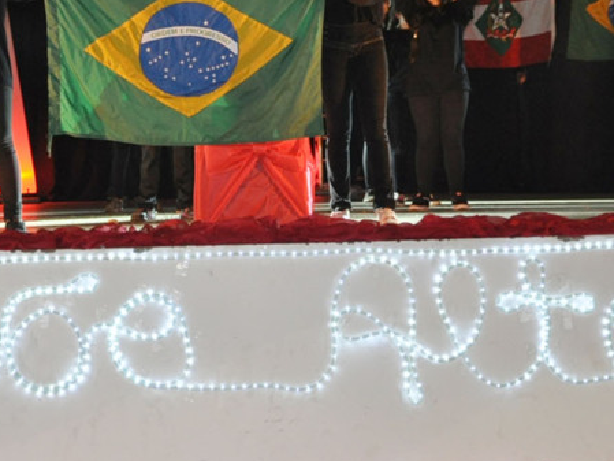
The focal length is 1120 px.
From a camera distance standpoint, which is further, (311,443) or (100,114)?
(100,114)

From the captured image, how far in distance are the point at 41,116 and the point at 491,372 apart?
31.3 feet

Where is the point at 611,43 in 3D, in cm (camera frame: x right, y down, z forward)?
(284, -177, 1079)

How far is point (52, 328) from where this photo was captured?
3.23 m

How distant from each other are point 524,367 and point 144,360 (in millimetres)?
1149

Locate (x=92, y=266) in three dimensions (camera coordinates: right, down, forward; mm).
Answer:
(-636, 107, 3276)

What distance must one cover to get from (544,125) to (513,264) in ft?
27.1

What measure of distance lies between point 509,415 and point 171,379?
40.1 inches

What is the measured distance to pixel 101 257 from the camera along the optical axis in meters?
3.28

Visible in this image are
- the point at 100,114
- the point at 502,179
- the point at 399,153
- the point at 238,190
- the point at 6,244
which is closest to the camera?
the point at 6,244

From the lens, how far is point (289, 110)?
4928 millimetres

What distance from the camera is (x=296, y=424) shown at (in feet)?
10.9

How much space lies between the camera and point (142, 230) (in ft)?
11.5

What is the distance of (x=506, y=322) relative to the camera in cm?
350

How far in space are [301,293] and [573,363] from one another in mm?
862

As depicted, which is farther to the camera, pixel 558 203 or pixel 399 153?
pixel 399 153

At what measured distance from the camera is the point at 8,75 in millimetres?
4692

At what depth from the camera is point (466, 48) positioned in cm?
1179

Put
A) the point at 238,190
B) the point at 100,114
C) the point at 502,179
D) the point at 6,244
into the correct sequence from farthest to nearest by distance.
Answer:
the point at 502,179 → the point at 238,190 → the point at 100,114 → the point at 6,244

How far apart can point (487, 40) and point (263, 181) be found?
6.76 metres

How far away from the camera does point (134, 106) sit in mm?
4663

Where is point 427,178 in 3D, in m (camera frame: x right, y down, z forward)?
(0.75, -0.33, 7.17)

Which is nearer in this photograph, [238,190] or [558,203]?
[238,190]
